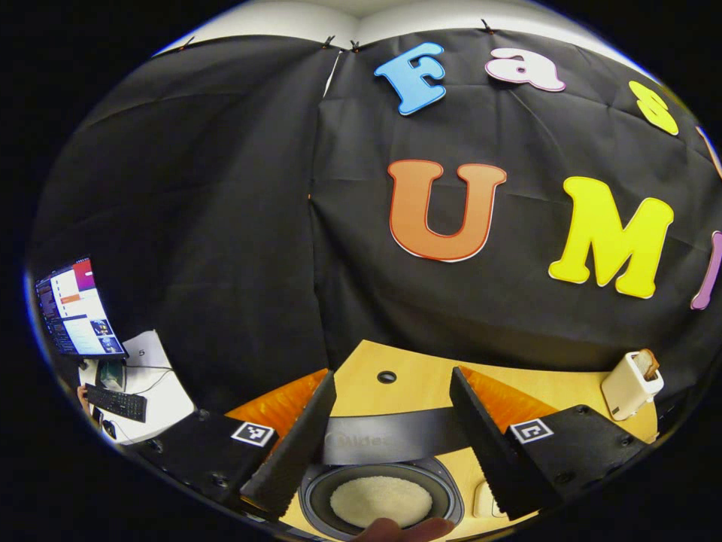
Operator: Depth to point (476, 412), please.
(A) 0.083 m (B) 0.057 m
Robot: A
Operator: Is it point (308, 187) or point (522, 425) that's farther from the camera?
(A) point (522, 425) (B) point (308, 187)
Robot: B
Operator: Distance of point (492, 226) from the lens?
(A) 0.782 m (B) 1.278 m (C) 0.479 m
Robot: C
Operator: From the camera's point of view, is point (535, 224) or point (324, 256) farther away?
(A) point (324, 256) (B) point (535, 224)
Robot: A
